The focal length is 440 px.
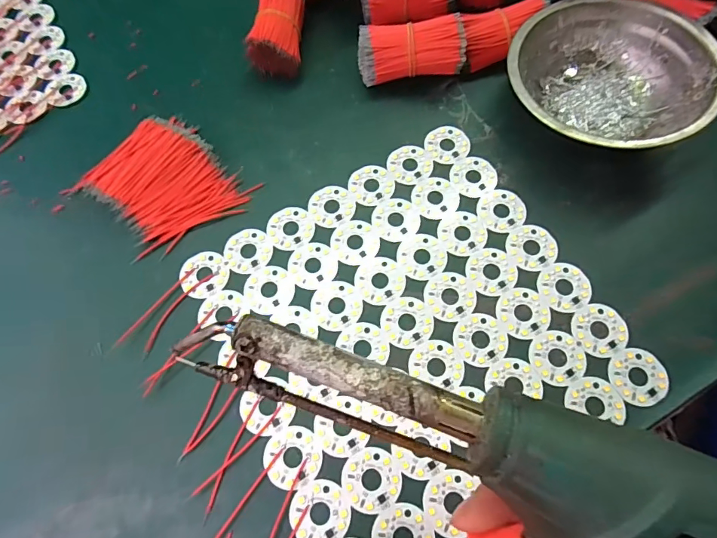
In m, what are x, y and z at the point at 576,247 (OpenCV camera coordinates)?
(0.137, -0.013, 0.273)

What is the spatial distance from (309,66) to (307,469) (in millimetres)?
283

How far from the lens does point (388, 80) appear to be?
1.035 feet

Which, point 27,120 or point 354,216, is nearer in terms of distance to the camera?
point 354,216

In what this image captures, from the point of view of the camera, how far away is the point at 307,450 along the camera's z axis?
238 millimetres

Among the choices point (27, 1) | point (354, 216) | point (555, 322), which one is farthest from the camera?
point (27, 1)

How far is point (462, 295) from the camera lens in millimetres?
265

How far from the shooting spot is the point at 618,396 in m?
0.24

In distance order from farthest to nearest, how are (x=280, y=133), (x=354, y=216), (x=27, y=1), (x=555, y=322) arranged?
(x=27, y=1) → (x=280, y=133) → (x=354, y=216) → (x=555, y=322)

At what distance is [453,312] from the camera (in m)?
0.26

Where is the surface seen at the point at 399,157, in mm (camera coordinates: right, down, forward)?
(28, -78, 304)

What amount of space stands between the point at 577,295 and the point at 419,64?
0.615 feet

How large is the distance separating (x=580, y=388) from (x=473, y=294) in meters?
0.08

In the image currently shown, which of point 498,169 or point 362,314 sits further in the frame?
point 498,169

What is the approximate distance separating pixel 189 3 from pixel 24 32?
137mm

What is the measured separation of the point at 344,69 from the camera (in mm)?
333

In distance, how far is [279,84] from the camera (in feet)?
1.10

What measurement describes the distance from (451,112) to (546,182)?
0.276 feet

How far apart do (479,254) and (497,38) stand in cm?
15.8

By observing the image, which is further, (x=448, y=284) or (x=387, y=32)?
(x=387, y=32)

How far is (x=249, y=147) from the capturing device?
1.030 feet

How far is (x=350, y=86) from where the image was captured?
32.8cm

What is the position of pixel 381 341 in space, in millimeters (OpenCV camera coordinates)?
(14, 42, 257)
